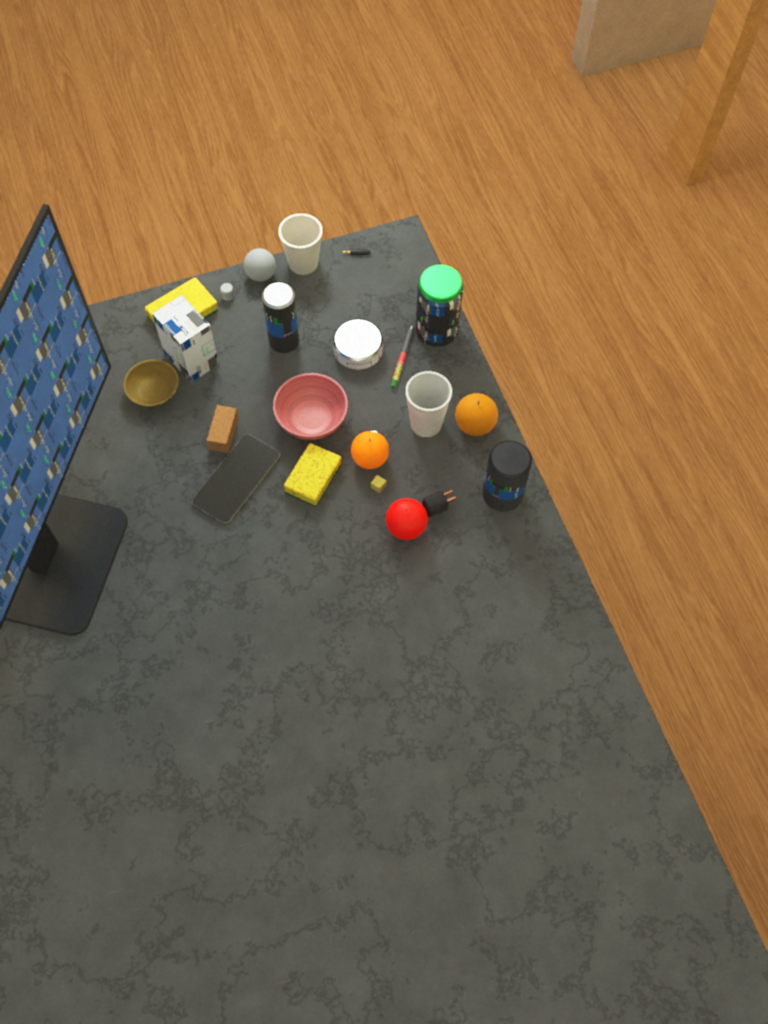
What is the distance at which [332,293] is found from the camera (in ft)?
6.421

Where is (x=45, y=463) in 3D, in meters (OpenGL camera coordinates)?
(-0.488, 0.070, -1.585)

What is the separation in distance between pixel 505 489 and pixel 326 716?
439mm

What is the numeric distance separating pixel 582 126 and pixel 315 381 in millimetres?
1589

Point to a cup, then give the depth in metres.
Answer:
(301, 242), 1.975 metres

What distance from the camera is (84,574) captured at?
1.705 meters

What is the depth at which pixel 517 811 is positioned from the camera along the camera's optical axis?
156.0cm

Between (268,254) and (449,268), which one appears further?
(268,254)

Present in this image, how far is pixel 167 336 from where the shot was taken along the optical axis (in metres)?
1.806

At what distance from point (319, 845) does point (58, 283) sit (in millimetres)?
856

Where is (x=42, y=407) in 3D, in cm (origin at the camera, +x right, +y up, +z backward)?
(-47.7, 14.6, -153.4)

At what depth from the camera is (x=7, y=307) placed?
4.492 feet

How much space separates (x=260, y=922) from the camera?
4.896 ft

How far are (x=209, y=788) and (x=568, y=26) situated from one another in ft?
8.359

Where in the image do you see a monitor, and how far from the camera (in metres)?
(45, 441), 1.569 metres

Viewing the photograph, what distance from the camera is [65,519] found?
68.74 inches

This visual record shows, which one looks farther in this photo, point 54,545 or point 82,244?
point 82,244

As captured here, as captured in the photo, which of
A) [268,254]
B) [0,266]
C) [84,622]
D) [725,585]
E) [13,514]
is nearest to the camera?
[13,514]

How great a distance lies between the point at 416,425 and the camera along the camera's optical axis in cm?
179.8
